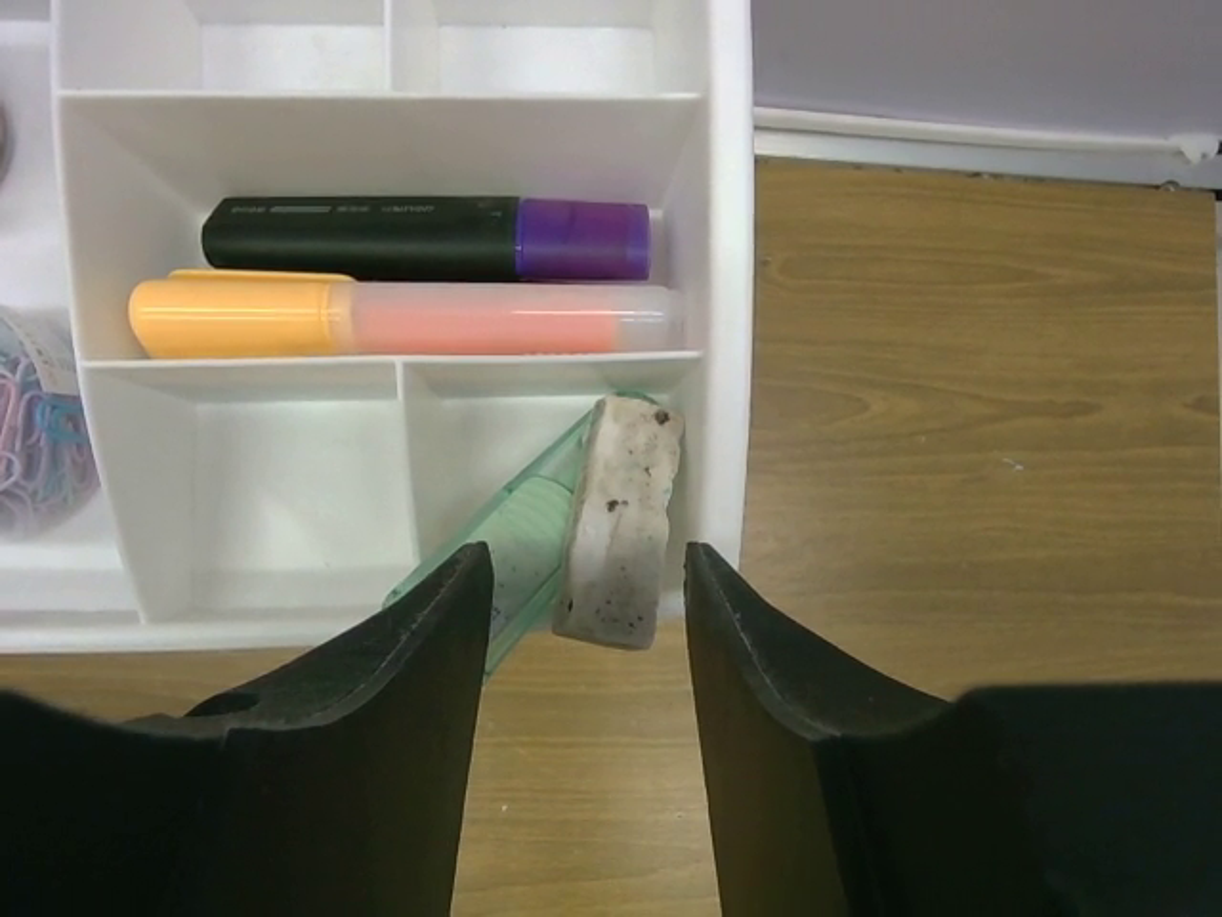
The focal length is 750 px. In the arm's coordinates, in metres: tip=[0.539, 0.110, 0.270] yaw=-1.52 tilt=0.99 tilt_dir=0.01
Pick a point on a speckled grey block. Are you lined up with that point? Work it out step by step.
Speckled grey block: pixel (621, 526)
Where the gripper would land if lowered vertically: (585, 561)
Error right in the picture ~ 0.007 m
Error up in the picture ~ 0.008 m
Picture right, in the arm's axes = (cos(yaw), sin(yaw)) = (cos(-1.52), sin(-1.52)) = (0.051, -0.999)
Picture up, in the arm's axes = (-sin(yaw), cos(yaw)) = (0.999, 0.051)
Move = error right * picture right + error up * picture up = 0.007 * (0.051, -0.999) + 0.008 * (0.999, 0.051) = (0.008, -0.007) m
Target = tip + move = (0.539, 0.110) + (0.008, -0.007) = (0.547, 0.103) m
Length of the move = sqrt(0.008**2 + (-0.007)**2) = 0.011 m
Lined up (within 0.02 m)? 0.011 < 0.02, so yes
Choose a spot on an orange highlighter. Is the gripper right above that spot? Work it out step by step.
Orange highlighter: pixel (193, 314)
Where the gripper would land if lowered vertically: (585, 561)
Error right in the picture ~ -0.080 m
Error up in the picture ~ 0.051 m
Picture right, in the arm's axes = (cos(yaw), sin(yaw)) = (cos(-1.52), sin(-1.52)) = (0.051, -0.999)
Picture up, in the arm's axes = (-sin(yaw), cos(yaw)) = (0.999, 0.051)
Move = error right * picture right + error up * picture up = -0.080 * (0.051, -0.999) + 0.051 * (0.999, 0.051) = (0.047, 0.083) m
Target = tip + move = (0.539, 0.110) + (0.047, 0.083) = (0.586, 0.193) m
Length of the move = sqrt(0.047**2 + 0.083**2) = 0.095 m
Lined up (within 0.02 m)? 0.095 >= 0.02, so no
